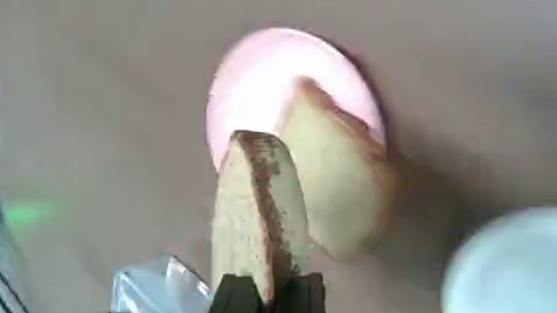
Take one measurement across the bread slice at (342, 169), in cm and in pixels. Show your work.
Physical size ≈ 14.2 cm
Edge pixels: (317, 85), (366, 246)
Size in the image = √((366 − 317)² + (246 − 85)²) = 168 px
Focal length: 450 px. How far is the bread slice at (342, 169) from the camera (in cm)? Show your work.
Depth = focal length × physical size / size in the image = 450 × 14.2 / 168 = 38.0 cm
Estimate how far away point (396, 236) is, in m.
0.394
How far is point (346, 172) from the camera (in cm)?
36.0
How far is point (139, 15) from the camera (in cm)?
55.4
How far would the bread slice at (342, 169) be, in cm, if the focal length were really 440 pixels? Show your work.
Depth = focal length × physical size / size in the image = 440 × 14.2 / 168 = 37.2 cm
